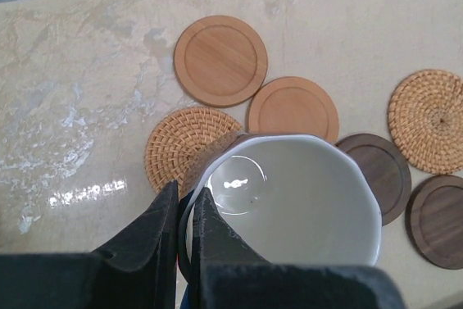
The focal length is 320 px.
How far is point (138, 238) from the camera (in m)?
0.083
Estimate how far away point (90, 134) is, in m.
0.291
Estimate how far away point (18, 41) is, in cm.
29.4
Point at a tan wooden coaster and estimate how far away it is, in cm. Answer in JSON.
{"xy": [220, 56], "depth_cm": 30.4}
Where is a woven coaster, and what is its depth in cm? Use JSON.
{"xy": [425, 106], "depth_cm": 32.1}
